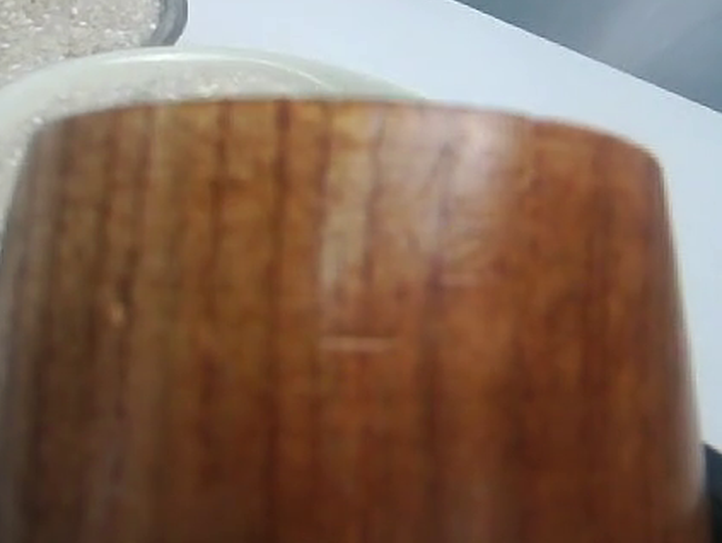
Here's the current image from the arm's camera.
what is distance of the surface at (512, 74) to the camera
I'd say 40.6 cm.

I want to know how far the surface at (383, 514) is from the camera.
Approximately 6.4 cm.

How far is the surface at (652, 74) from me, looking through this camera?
Around 60.5 cm.

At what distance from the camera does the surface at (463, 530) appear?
Depth: 6.6 cm.

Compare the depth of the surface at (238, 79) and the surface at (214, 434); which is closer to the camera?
Looks like the surface at (214, 434).

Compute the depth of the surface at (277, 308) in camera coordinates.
It's roughly 6.6 cm from the lens.

